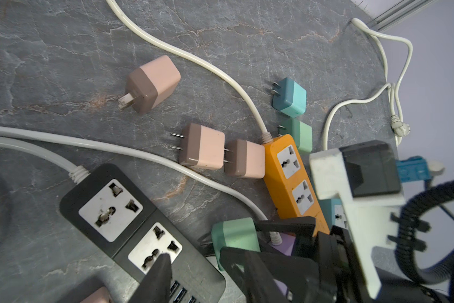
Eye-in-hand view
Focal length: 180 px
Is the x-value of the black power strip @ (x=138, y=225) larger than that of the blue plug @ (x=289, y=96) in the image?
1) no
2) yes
1
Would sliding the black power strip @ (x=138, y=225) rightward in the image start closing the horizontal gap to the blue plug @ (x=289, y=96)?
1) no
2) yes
2
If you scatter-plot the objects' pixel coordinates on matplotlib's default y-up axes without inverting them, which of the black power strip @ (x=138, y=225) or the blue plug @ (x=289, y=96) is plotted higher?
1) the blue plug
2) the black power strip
2
